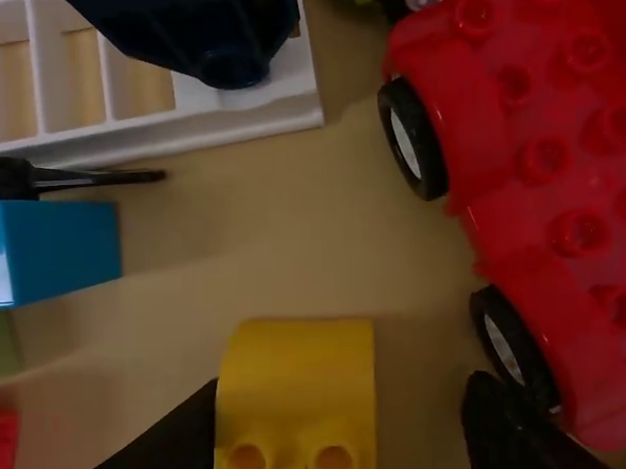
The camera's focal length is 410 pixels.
(1) Along the gripper's pointing direction, how far is the fingertip plane from the blue block @ (63,250)?
Solution: 0.006 m
(2) Determine the lateral and vertical displacement of the end effector required to align it with the blue block @ (63,250) in the gripper's own frame.
(a) right by 0.060 m, down by 0.035 m
(b) left by 0.060 m, down by 0.035 m
(c) left by 0.060 m, up by 0.035 m
(d) right by 0.060 m, up by 0.035 m
Solution: c
(3) From this vantage point, how far off is the yellow block @ (298,415)?
(a) 0.124 m
(b) 0.078 m
(c) 0.195 m
(d) 0.050 m
Solution: b
